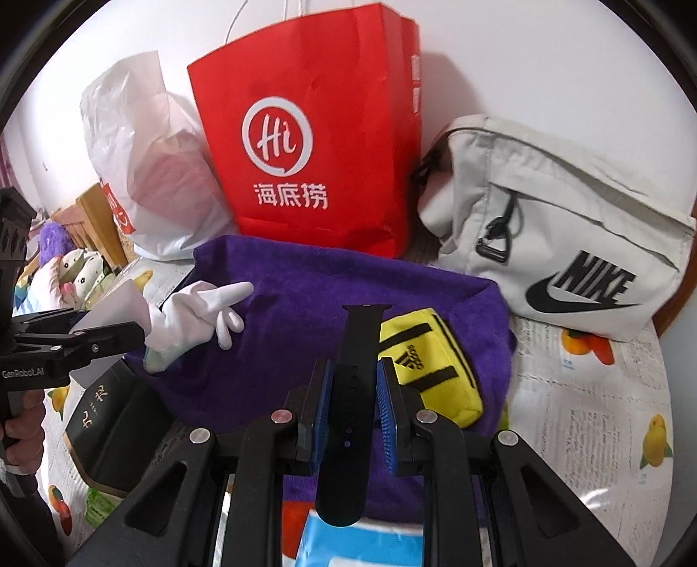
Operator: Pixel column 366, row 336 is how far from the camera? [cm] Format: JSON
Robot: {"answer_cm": 14.0}
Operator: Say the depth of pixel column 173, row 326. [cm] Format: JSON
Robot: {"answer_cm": 19.9}
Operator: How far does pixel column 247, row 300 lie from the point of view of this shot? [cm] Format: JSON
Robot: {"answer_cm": 27.9}
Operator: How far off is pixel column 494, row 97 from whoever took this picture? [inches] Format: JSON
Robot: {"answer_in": 8.3}
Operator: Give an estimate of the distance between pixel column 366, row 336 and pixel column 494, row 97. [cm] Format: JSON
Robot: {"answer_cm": 30.0}
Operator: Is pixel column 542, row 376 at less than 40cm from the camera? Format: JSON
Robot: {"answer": true}
